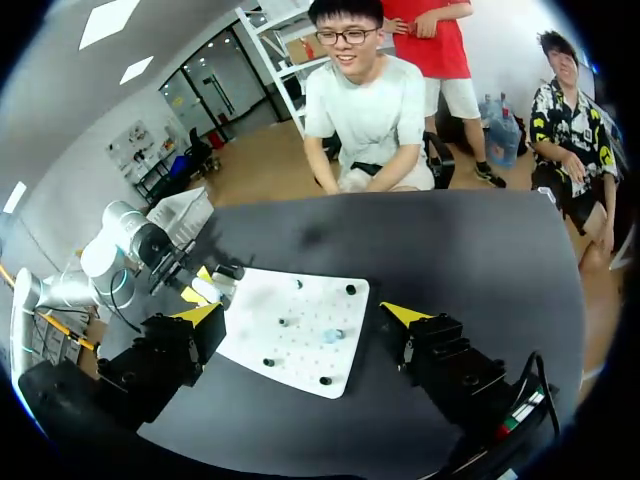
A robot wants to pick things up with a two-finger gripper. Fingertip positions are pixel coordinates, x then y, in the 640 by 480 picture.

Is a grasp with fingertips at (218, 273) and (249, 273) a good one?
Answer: Yes

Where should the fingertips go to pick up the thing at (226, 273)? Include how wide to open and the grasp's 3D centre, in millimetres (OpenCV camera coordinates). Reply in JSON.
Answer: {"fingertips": [[227, 286], [237, 263]], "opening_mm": 49, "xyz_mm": [-139, 75, 366]}

